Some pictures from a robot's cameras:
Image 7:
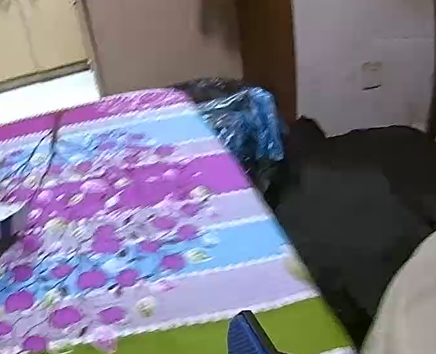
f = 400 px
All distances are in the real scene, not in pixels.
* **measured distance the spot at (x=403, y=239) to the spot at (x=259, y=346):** 835 millimetres
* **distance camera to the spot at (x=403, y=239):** 821 millimetres
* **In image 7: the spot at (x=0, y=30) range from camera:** 2288 millimetres
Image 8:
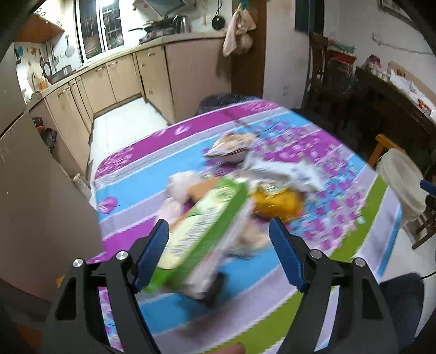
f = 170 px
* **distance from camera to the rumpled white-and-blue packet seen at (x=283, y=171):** 244 millimetres
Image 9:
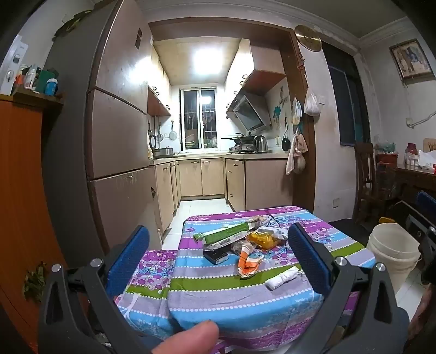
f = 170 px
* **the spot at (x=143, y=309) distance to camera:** 271 millimetres
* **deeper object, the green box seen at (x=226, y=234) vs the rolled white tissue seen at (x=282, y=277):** the green box
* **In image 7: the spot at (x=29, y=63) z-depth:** 2486 millimetres
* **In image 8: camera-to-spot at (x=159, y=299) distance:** 166 millimetres
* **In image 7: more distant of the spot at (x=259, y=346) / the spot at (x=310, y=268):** the spot at (x=310, y=268)
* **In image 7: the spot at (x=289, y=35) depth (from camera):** 1119 millimetres
